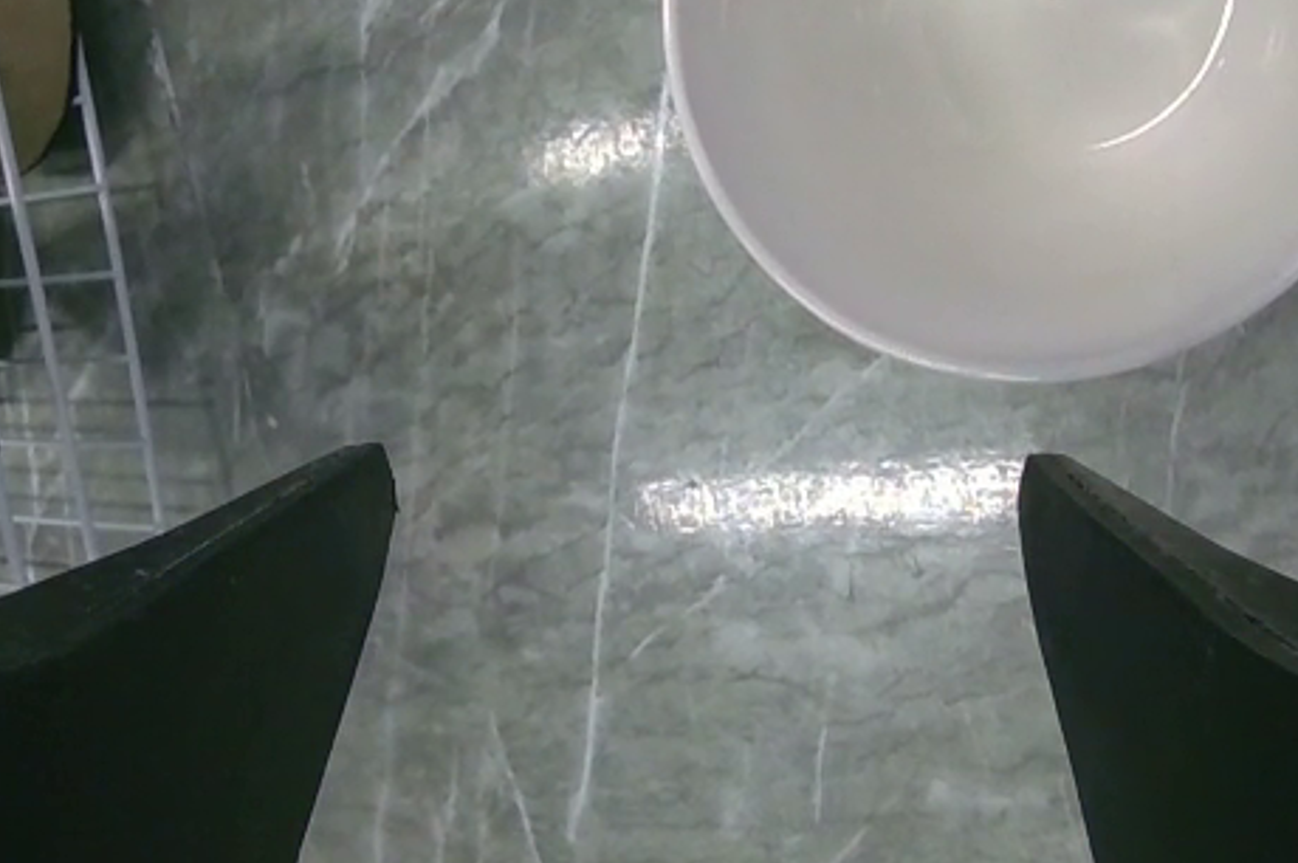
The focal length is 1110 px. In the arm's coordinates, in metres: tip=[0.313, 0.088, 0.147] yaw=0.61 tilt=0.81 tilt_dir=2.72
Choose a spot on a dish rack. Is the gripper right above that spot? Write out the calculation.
Dish rack: pixel (69, 497)
Spot straight below the gripper: (984, 315)
Gap right in the image ~ -0.373 m
Gap up in the image ~ -0.108 m
Image right, in the arm's axes = (cos(yaw), sin(yaw)) = (cos(0.61), sin(0.61)) = (0.820, 0.573)
Image up, in the arm's axes = (-sin(yaw), cos(yaw)) = (-0.573, 0.820)
Move = gap right * image right + gap up * image up = -0.373 * (0.820, 0.573) + (-0.108) * (-0.573, 0.820) = (-0.244, -0.302) m
Goal = tip + move = (0.313, 0.088) + (-0.244, -0.302) = (0.069, -0.214) m
Distance to move = sqrt((-0.244)**2 + (-0.302)**2) = 0.388 m
Lined up (within 0.02 m)? 0.388 >= 0.02, so no
